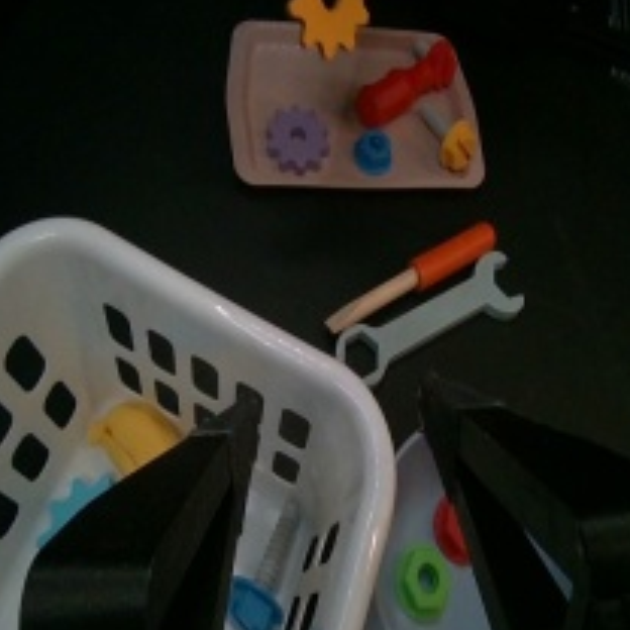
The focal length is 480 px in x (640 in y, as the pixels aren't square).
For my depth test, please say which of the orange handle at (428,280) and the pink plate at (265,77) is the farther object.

The pink plate is farther.

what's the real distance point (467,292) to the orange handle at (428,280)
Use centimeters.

It's about 3.0 centimeters.

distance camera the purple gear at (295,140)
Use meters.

The depth is 0.372 meters.

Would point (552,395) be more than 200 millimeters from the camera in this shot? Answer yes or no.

Yes

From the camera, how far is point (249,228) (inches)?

Close to 13.7 inches.

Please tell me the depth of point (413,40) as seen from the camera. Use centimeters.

42.4 centimeters from the camera.

